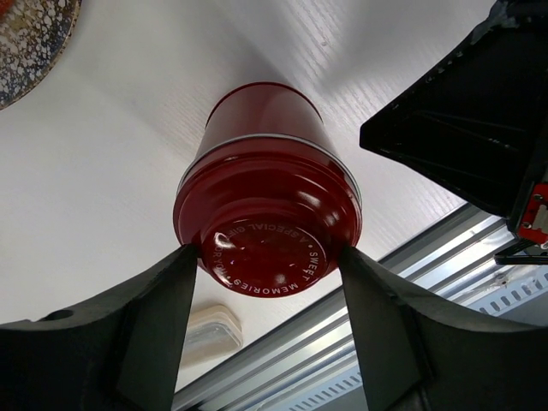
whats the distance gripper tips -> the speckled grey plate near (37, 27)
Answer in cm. 18.1 centimetres.
